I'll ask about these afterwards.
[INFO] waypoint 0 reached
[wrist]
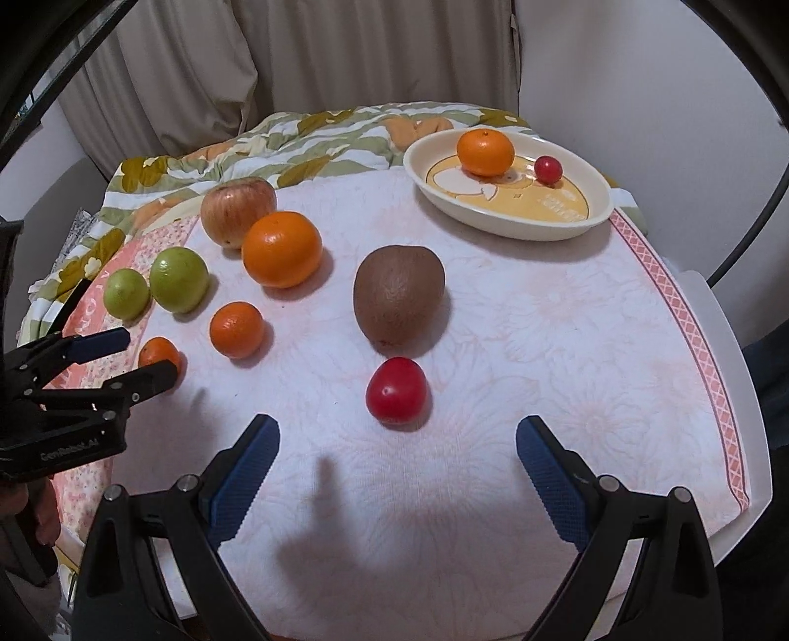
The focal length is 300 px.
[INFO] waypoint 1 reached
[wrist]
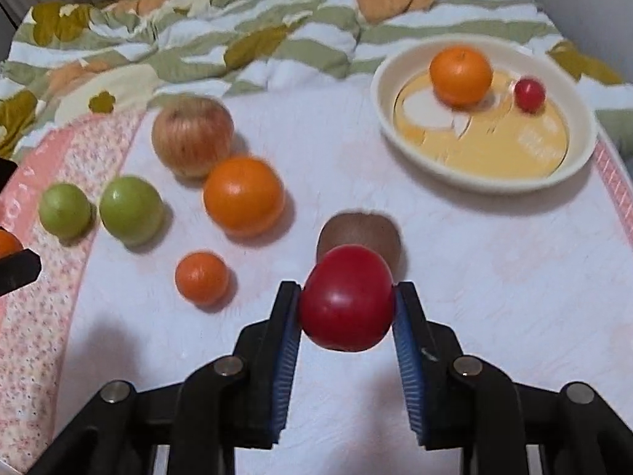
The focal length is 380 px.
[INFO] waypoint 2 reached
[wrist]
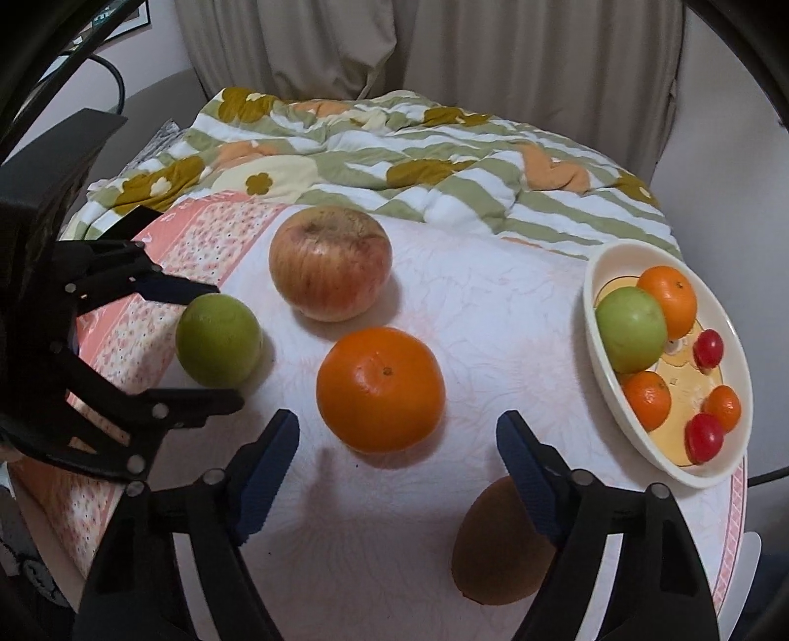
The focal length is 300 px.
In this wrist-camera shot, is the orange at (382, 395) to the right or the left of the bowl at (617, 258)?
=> left
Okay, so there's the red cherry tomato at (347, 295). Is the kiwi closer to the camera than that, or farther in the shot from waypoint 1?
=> farther
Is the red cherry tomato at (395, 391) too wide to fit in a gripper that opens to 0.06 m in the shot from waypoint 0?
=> No.
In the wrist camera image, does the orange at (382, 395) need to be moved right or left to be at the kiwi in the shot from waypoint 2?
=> right
